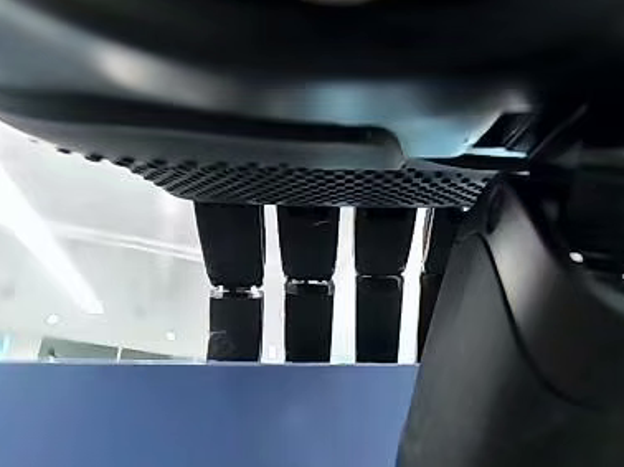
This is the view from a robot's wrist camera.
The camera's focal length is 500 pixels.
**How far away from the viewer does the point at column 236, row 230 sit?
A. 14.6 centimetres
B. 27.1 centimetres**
A

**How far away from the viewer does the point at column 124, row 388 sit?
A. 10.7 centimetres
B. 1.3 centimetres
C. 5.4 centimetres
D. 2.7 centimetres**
A

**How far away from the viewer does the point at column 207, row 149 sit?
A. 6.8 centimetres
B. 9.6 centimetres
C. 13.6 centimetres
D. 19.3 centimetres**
A

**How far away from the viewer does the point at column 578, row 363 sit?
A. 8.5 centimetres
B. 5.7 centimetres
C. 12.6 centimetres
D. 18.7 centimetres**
B

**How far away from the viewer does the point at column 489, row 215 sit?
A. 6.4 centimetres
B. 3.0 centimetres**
A

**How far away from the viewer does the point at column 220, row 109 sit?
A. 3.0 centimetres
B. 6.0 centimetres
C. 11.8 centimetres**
B

